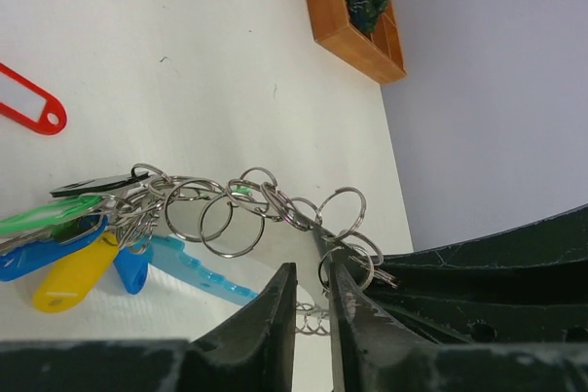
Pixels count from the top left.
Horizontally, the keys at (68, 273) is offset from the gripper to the left.
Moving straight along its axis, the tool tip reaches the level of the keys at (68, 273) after 1.2 centimetres.
